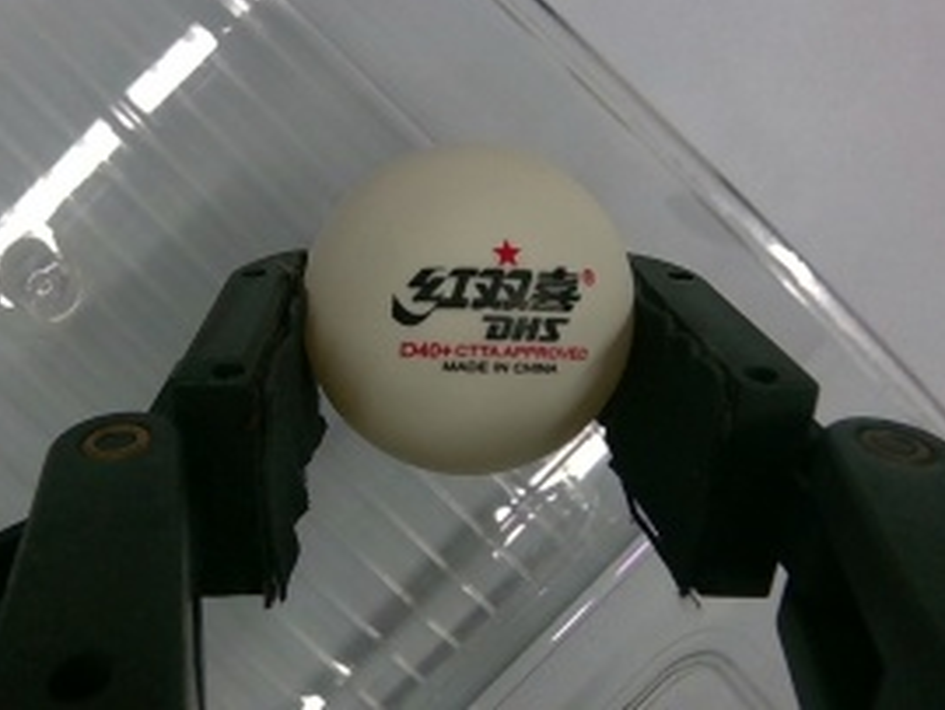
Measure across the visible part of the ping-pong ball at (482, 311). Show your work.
True size ≈ 3.9 cm
Edges: (309, 311), (631, 311)
Size in pixels = 631 − 309 = 322 px
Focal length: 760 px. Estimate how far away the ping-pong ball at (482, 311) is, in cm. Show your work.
Depth = focal length × true size ÷ size in pixels = 760 × 3.9 ÷ 322 = 9.2 cm
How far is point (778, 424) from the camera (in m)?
0.072
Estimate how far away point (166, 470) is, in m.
0.067
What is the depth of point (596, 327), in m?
0.088
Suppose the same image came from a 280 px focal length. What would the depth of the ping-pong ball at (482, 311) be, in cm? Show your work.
Depth = focal length × true size ÷ size in pixels = 280 × 3.9 ÷ 322 = 3.4 cm
